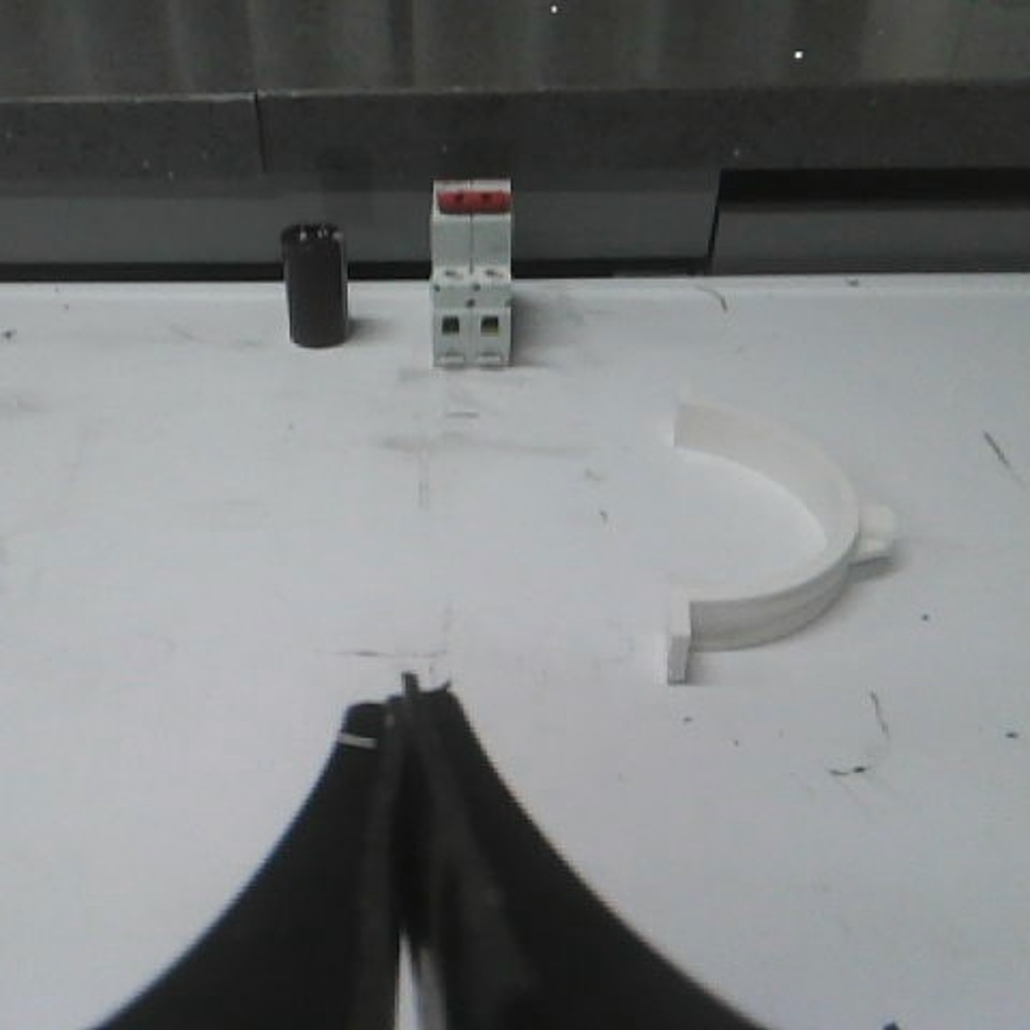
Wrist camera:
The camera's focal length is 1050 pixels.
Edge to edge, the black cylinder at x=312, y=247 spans 2.8 centimeters.
